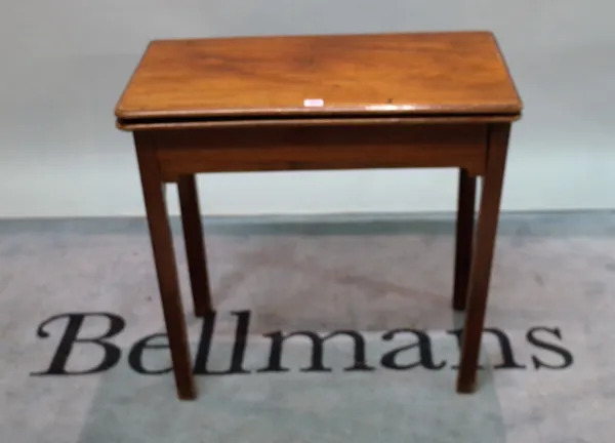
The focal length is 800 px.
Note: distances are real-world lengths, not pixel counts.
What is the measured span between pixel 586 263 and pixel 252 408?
86 centimetres

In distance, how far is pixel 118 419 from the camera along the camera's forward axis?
1.44 metres

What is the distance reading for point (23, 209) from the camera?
2.08 metres

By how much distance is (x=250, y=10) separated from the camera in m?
1.80

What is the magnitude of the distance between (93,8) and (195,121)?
797 mm

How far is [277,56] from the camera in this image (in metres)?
1.34

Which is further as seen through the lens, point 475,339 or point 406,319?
point 406,319

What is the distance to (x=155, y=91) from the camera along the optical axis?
1226 mm

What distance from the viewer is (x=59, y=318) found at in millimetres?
1699

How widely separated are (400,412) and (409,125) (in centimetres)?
54

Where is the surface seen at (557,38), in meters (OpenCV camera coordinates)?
(0.57, -0.42, 1.81)

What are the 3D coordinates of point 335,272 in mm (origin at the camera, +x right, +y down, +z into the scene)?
(64, 115, 1810)

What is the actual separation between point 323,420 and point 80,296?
26.0 inches

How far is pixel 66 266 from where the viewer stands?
6.15 ft

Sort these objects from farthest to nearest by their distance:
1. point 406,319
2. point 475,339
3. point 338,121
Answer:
point 406,319
point 475,339
point 338,121

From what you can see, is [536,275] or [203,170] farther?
[536,275]

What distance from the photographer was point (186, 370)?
144cm

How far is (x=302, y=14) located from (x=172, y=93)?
674 millimetres

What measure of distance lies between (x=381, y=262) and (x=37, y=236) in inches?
34.1

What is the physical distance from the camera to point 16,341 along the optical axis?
1.64m

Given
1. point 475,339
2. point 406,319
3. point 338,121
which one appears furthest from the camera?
point 406,319

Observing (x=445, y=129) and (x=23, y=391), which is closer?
(x=445, y=129)

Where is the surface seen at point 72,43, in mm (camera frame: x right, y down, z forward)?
(-549, -415, 1857)
